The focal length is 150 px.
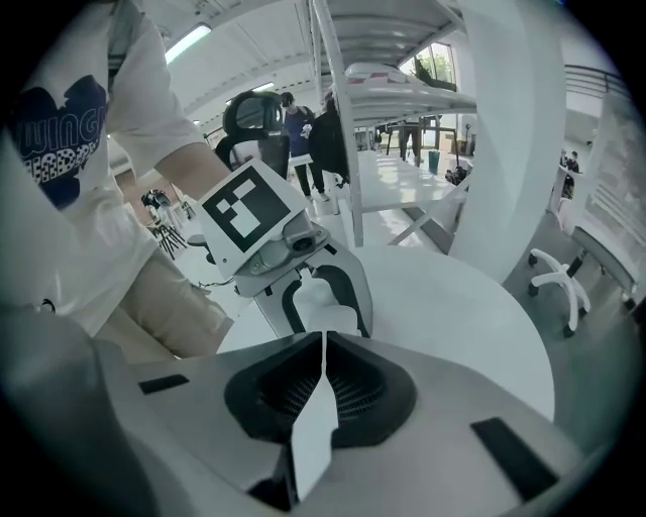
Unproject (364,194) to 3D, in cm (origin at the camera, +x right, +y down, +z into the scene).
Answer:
(16.6, -27.2, 60.8)

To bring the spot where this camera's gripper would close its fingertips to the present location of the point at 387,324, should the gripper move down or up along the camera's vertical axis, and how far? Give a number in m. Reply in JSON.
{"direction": "down", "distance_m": 0.041}

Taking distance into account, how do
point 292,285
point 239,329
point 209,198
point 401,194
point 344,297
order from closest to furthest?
point 209,198 → point 292,285 → point 344,297 → point 239,329 → point 401,194

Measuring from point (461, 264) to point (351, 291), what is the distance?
24.1cm

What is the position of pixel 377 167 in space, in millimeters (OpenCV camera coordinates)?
(369, -657, 974)

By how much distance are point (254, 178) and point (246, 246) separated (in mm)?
57

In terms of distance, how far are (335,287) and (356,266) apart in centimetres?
5.2

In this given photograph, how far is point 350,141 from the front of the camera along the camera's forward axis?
36.7 cm

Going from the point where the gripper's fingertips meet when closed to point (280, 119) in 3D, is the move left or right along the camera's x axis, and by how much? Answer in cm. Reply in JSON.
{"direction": "left", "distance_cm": 17.2}

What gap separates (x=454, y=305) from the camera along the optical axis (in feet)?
0.63

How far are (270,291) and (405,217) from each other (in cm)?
143.4

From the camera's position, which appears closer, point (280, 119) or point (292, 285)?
point (292, 285)

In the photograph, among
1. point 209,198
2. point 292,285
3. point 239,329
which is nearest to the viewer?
point 209,198

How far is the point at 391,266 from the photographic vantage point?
0.27 metres

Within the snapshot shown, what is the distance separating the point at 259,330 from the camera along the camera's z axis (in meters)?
0.22

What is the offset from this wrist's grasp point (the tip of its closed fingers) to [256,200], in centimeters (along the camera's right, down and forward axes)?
(-4.8, -10.0, 0.7)

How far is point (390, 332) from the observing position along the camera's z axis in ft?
0.63

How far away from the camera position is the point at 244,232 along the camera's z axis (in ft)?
0.36

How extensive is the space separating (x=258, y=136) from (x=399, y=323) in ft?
2.25

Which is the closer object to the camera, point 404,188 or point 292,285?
point 292,285

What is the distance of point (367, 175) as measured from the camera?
83.1 centimetres

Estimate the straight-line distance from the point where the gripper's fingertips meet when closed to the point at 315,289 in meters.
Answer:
0.15

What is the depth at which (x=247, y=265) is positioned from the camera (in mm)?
132

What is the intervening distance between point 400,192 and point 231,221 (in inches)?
26.54

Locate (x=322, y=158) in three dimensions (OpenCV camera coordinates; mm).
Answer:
(-10, -320, 436)

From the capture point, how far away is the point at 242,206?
0.11 metres

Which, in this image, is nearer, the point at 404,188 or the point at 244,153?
the point at 244,153
